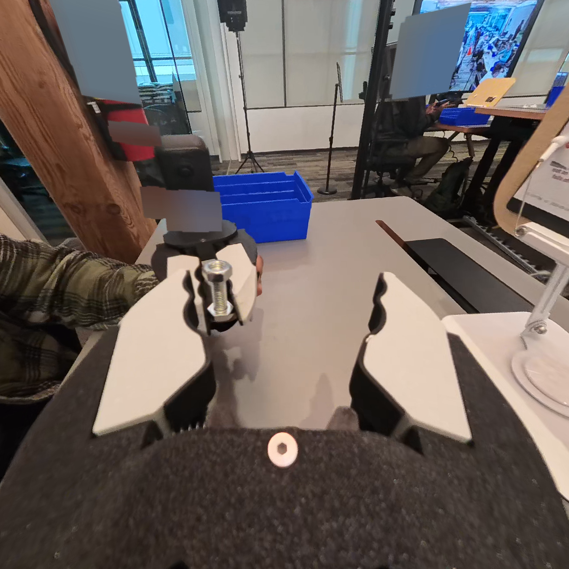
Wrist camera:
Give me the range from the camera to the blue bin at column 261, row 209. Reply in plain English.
Maybe 0.495 m.
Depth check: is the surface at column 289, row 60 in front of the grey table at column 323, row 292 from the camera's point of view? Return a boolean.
false
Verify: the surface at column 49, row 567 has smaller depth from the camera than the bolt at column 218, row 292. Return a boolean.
true
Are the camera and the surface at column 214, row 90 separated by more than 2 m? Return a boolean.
true
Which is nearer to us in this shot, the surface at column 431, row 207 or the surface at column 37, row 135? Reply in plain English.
The closer one is the surface at column 37, row 135.
